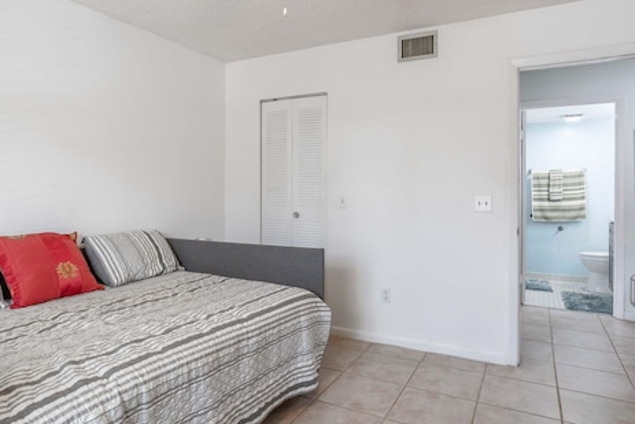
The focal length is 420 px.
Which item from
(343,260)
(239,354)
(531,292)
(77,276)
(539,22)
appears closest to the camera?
(239,354)

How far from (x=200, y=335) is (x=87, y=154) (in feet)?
5.55

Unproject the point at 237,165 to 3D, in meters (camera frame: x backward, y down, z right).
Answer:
(-3.98, -0.45, -0.77)

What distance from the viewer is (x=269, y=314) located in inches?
82.6

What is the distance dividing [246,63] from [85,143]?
1729mm

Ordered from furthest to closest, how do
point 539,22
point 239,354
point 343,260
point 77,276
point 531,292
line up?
point 531,292
point 343,260
point 539,22
point 77,276
point 239,354

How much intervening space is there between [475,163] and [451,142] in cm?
23

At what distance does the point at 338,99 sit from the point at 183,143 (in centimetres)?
137

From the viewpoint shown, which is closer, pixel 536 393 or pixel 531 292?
pixel 536 393

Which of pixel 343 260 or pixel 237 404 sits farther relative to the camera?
pixel 343 260

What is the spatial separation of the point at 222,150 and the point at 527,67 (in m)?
2.64

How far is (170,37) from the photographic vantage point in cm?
326

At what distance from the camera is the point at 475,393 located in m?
2.55

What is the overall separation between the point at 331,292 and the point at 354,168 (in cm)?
107

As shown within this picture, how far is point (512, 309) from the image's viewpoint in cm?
293

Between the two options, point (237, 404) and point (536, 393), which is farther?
point (536, 393)

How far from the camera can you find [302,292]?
8.03ft

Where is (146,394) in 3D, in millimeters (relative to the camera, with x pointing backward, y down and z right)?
(-1409, 605, -572)

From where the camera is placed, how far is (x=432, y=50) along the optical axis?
3053 mm

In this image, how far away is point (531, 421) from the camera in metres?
2.24

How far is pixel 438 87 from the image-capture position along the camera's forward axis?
308 cm

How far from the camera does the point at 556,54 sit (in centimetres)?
274

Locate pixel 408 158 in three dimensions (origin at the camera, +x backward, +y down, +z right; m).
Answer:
(-3.21, -0.42, 0.69)
